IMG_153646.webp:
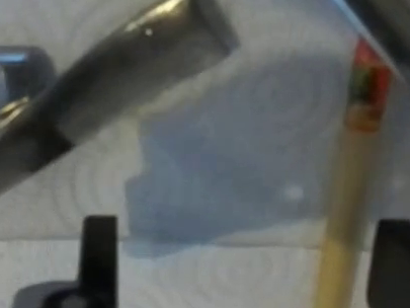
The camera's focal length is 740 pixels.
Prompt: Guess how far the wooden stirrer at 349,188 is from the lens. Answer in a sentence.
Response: The estimated depth of the wooden stirrer at 349,188 from the camera is 0.177 metres.

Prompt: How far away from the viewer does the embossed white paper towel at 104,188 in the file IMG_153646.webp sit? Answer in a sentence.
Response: Along the camera's viewing axis, the embossed white paper towel at 104,188 in the file IMG_153646.webp is 0.172 metres out.

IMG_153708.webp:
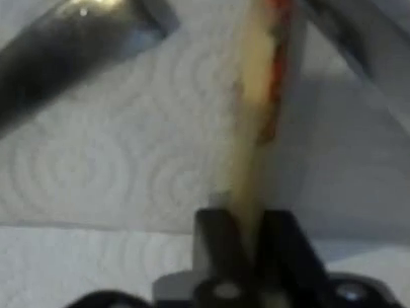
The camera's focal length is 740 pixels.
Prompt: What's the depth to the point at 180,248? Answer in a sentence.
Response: Relative to the camera, the point at 180,248 sits at a depth of 0.178 metres.

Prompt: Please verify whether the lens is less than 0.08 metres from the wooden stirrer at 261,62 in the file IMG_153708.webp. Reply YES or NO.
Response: NO.

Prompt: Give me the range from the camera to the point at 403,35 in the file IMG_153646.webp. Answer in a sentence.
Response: The camera is separated from the point at 403,35 in the file IMG_153646.webp by 0.160 metres.

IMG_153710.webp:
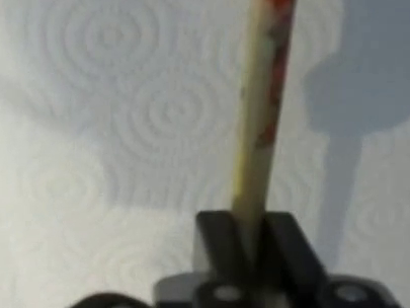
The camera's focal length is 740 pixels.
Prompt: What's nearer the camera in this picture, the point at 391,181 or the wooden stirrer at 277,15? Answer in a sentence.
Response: Checking the point at 391,181 against the wooden stirrer at 277,15, the one with less depth is the wooden stirrer at 277,15.

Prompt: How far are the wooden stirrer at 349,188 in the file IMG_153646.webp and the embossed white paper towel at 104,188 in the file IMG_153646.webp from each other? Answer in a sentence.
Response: The segment joining the wooden stirrer at 349,188 in the file IMG_153646.webp and the embossed white paper towel at 104,188 in the file IMG_153646.webp has a length of 0.057 metres.

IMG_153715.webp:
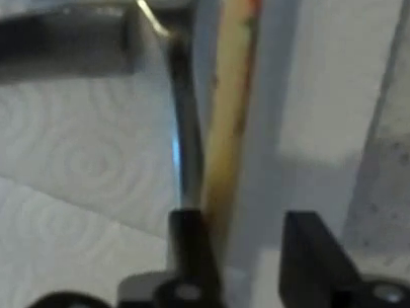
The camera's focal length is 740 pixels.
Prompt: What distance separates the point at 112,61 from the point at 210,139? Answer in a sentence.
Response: distance from the point at 112,61 to the point at 210,139 is roughly 0.029 metres

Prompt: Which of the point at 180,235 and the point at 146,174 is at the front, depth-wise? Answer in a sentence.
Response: Weighing the point at 180,235 against the point at 146,174 for camera distance, the nearer is the point at 180,235.

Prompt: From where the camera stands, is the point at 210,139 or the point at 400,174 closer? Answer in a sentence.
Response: Of the point at 210,139 and the point at 400,174, the lower depth value goes to the point at 210,139.

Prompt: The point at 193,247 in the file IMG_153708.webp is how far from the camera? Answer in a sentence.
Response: From the lens, the point at 193,247 in the file IMG_153708.webp is about 0.166 metres away.

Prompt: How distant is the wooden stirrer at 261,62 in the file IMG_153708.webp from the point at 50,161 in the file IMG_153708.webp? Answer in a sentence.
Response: The estimated distance from the wooden stirrer at 261,62 in the file IMG_153708.webp to the point at 50,161 in the file IMG_153708.webp is 0.051 metres.

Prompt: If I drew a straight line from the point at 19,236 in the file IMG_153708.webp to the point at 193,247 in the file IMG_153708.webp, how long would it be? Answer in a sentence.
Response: The point at 19,236 in the file IMG_153708.webp and the point at 193,247 in the file IMG_153708.webp sit about 0.041 metres from each other.

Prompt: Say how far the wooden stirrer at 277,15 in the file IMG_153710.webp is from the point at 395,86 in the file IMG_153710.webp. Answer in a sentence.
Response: Measured point to point, the wooden stirrer at 277,15 in the file IMG_153710.webp and the point at 395,86 in the file IMG_153710.webp are 0.078 metres apart.

